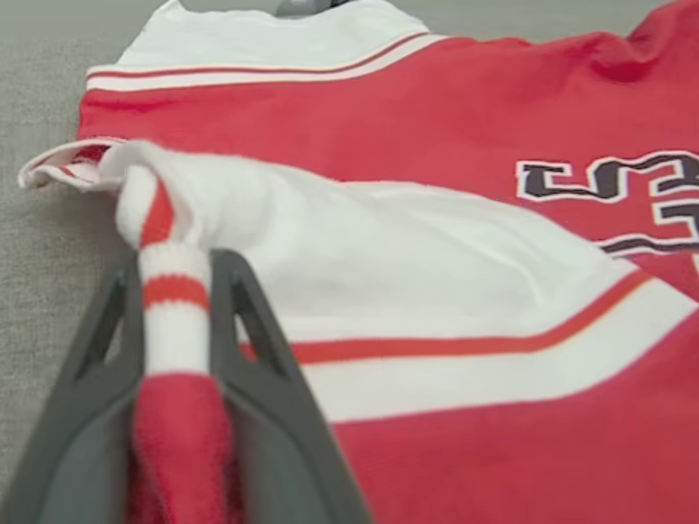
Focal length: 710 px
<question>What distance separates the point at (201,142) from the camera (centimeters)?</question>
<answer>Approximately 23 centimeters.</answer>
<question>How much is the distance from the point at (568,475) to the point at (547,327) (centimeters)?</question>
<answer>Approximately 4 centimeters.</answer>
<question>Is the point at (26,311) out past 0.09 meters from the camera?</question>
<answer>Yes.</answer>
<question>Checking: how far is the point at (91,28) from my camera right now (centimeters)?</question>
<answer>Approximately 62 centimeters.</answer>
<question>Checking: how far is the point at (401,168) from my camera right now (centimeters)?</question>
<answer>Approximately 24 centimeters.</answer>
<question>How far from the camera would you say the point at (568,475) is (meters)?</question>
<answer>Approximately 0.16 meters.</answer>
